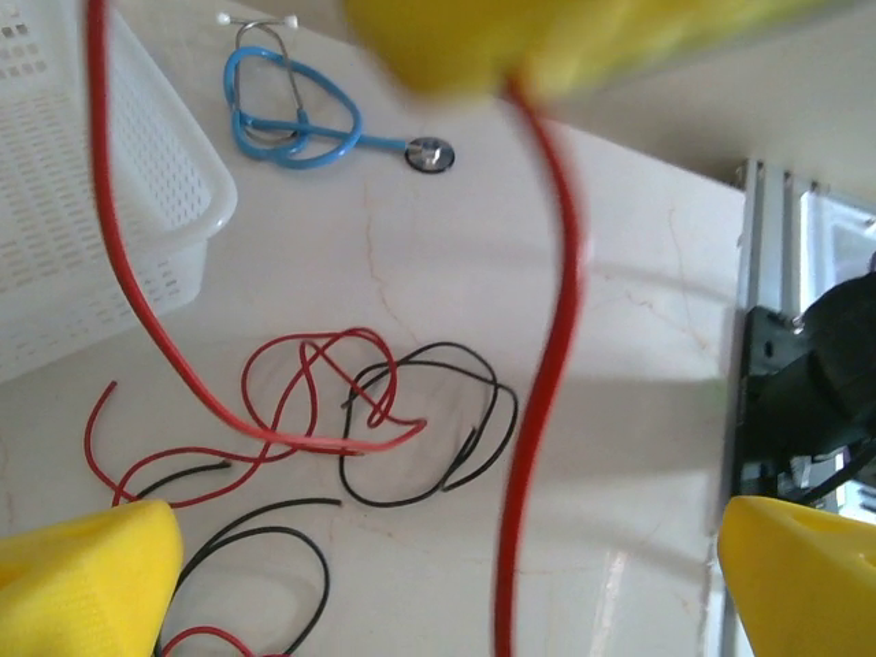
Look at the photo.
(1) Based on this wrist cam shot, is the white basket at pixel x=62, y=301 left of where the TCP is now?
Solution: yes
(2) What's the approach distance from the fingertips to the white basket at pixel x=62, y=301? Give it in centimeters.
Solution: 16.8 centimeters
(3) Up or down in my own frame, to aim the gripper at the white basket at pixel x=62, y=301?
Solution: down
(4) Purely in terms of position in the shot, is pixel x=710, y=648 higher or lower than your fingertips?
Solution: lower
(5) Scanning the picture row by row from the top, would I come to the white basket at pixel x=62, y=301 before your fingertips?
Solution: yes
